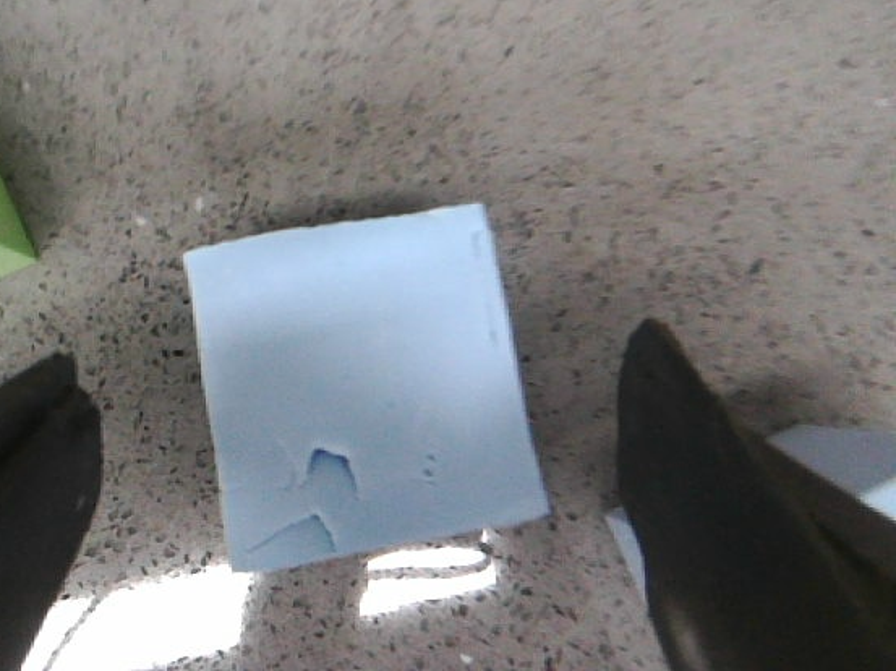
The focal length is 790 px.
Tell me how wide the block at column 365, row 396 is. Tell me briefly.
Close to 5.8cm.
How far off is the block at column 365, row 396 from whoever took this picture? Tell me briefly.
Around 14.7cm.
